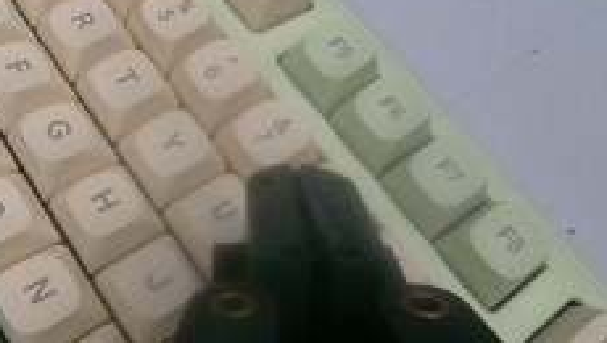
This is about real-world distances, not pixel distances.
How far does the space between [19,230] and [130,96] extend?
0.123 ft

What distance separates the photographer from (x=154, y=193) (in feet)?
0.381

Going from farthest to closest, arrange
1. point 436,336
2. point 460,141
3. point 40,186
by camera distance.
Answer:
point 460,141 → point 40,186 → point 436,336

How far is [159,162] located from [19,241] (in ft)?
0.103

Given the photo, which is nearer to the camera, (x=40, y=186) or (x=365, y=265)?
(x=365, y=265)

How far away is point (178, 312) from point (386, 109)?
0.064 metres

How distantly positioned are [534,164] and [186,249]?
12.5 cm

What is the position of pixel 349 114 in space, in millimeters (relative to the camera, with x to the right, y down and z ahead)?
(10, -13, 132)

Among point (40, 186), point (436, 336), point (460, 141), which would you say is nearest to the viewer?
point (436, 336)

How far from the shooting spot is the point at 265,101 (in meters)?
0.127

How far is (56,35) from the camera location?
0.415 ft

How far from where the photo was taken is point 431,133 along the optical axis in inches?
5.25

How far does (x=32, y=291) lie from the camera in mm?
98

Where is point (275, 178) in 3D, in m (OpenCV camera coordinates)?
(-0.005, 0.001, 0.100)

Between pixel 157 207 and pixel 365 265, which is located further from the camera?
pixel 157 207

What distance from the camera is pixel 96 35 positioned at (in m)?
0.128

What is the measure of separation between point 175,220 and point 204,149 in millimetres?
17

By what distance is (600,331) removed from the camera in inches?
4.63

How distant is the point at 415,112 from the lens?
0.132 metres

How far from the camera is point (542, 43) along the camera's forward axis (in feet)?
0.730

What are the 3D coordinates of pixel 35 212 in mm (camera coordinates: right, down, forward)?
(-52, 8, 107)

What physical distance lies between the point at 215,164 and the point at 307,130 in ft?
0.071

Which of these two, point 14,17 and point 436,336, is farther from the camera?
point 14,17
